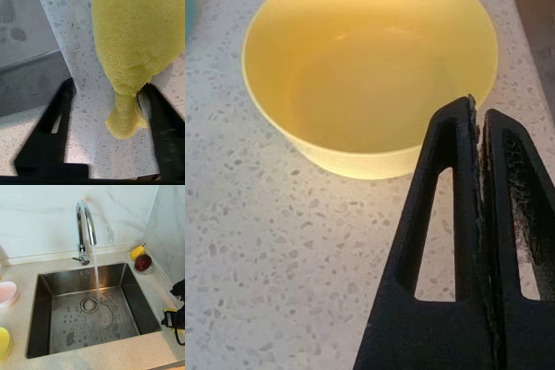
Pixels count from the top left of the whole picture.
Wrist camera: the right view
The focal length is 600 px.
1. In this image, is the yellow bowl at 371,61 over 10 cm away from the camera?
Yes
2. Of the two, pixel 222,156 and pixel 248,365, which is closest to the camera?
Pixel 248,365
3. Distance of pixel 208,48 relative to the yellow bowl at 371,61 (centimeters)?
9.4 cm
4. What depth does the camera see pixel 350,118 at (centimeters)?
31.5 cm
5. the camera and pixel 290,261 less than 10 cm apart?
No
